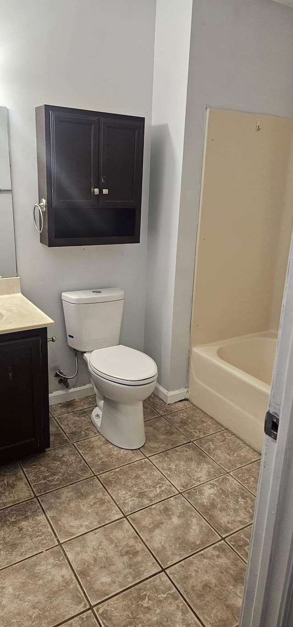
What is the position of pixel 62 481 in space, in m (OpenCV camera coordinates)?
(-0.40, 0.81, 2.19)

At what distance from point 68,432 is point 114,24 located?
89.7 inches

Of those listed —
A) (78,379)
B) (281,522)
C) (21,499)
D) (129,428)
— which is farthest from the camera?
(78,379)

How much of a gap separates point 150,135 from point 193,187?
0.45 m

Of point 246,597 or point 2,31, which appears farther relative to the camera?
point 2,31

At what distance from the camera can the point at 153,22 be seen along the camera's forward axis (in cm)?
260

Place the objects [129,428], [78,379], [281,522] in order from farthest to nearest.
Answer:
1. [78,379]
2. [129,428]
3. [281,522]

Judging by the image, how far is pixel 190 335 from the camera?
114 inches

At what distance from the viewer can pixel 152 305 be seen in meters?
3.02

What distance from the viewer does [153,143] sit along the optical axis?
9.04 ft

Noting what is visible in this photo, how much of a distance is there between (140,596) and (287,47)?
2.93 meters

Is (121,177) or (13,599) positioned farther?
(121,177)

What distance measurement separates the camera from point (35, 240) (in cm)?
255

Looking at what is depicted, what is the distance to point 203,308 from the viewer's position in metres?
2.89

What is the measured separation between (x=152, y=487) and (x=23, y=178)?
1720 mm

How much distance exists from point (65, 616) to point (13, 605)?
188 mm

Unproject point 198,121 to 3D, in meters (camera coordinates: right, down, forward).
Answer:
(0.29, -1.07, 2.52)

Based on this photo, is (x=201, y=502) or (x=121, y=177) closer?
(x=201, y=502)

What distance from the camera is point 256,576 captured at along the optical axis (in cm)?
111

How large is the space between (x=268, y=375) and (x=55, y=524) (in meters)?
1.77

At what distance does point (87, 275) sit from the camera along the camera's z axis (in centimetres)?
279

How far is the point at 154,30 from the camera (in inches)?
103

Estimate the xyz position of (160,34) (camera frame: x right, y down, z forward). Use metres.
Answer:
(0.08, -1.59, 2.58)
